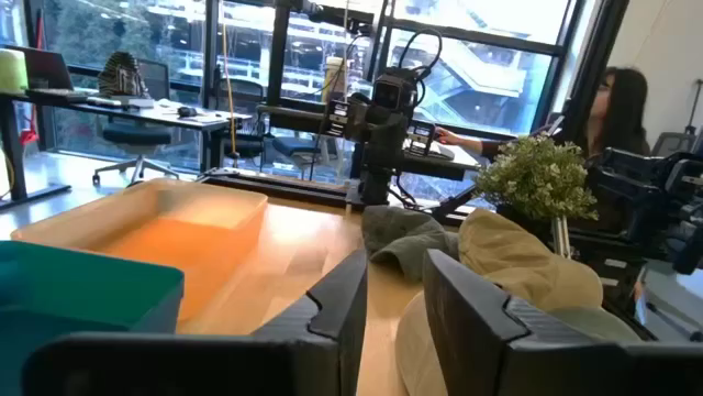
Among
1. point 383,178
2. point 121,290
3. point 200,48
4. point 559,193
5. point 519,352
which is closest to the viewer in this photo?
point 519,352

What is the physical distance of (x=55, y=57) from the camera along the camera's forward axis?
2102 millimetres

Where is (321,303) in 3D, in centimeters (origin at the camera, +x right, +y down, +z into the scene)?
(-0.7, 2.0, 6.9)

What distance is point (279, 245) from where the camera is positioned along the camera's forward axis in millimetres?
562

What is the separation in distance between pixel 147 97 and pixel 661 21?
3749 millimetres

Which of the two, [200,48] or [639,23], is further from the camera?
[200,48]

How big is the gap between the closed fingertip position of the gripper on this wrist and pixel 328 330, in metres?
0.05

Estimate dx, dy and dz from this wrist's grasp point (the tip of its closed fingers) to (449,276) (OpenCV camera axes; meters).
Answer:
(0.011, -0.002, -0.029)

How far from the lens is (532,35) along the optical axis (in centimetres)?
309.5

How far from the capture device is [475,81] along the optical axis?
3264 millimetres

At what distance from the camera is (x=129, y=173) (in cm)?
322.5

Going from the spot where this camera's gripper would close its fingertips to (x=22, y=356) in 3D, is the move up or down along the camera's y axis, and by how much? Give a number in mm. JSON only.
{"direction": "down", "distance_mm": 110}

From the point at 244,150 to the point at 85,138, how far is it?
169.2 centimetres

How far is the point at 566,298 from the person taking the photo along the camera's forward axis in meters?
0.44

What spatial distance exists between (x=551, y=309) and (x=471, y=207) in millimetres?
386

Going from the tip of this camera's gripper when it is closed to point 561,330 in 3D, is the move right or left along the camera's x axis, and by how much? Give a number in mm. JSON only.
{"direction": "right", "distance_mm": 24}

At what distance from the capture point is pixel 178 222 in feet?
1.88

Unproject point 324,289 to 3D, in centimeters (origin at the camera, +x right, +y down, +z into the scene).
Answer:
(-0.6, 1.9, 7.5)

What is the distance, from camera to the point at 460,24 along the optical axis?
123.33 inches

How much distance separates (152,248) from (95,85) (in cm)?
378.8

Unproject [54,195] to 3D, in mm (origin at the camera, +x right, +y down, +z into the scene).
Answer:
(-2246, -44, 2631)

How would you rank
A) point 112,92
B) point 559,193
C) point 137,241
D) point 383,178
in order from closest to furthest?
1. point 137,241
2. point 559,193
3. point 383,178
4. point 112,92

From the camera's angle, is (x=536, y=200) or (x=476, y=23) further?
(x=476, y=23)

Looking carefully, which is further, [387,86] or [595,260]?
[595,260]

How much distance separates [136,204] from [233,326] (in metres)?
0.28

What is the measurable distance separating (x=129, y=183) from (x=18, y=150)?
2.594ft

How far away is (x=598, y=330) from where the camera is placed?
38.0 cm
